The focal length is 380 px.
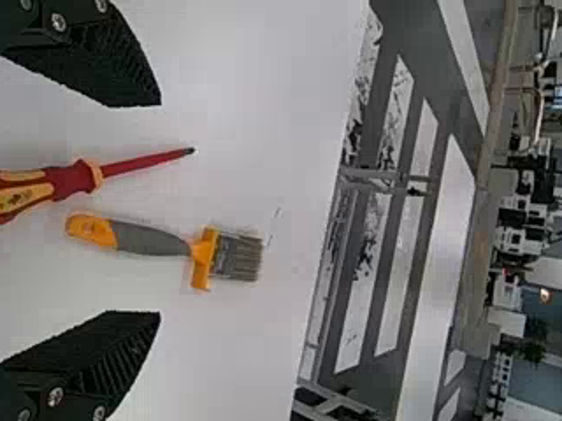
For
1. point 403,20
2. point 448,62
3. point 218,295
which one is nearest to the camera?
point 218,295

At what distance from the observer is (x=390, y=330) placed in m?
3.328

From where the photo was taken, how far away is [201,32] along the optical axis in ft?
1.180

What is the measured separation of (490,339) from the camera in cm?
619.1

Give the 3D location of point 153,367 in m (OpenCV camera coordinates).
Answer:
(-0.120, 0.149, 0.366)

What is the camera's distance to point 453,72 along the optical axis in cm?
391.8

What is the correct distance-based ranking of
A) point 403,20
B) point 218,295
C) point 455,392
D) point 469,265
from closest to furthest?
1. point 218,295
2. point 403,20
3. point 469,265
4. point 455,392

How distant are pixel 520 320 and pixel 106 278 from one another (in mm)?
10425

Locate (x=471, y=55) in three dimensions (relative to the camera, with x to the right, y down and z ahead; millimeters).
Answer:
(2326, -1901, 4507)

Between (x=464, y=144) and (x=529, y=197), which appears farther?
(x=529, y=197)

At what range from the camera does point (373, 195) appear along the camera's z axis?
2.618m

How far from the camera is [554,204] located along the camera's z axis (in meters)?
8.934

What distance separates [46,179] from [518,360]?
13.664 metres

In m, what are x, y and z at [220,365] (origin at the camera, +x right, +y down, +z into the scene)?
(-0.070, 0.180, 0.443)

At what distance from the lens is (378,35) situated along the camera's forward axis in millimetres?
2338

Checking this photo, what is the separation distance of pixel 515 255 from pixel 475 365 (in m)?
2.697

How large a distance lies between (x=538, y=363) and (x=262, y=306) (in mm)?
13349

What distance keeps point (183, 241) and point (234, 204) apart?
3.38 inches

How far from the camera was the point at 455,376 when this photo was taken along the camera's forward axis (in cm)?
669.1

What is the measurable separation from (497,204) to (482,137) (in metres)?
1.641

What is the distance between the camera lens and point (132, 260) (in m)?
0.334

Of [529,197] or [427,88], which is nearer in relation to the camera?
[427,88]

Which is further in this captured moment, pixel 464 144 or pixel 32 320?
pixel 464 144
